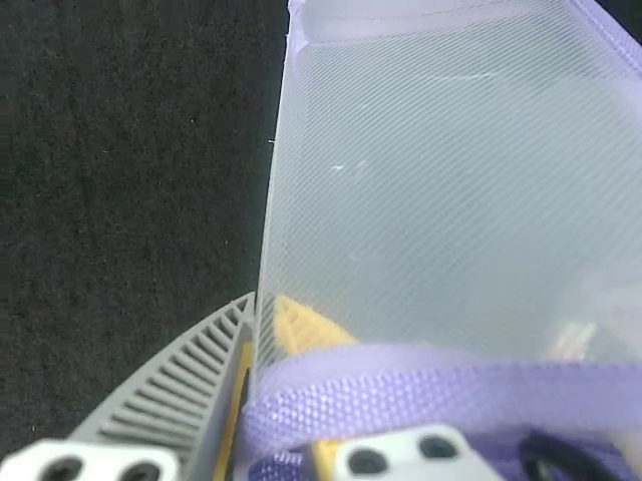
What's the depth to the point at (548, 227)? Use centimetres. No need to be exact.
20 centimetres or so.
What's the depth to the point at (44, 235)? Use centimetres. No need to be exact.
25 centimetres or so.
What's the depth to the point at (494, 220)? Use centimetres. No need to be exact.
21 centimetres or so.
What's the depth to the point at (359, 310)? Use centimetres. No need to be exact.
19 centimetres or so.
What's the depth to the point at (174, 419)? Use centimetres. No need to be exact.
8 centimetres or so.
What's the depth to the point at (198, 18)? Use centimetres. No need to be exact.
23 centimetres or so.
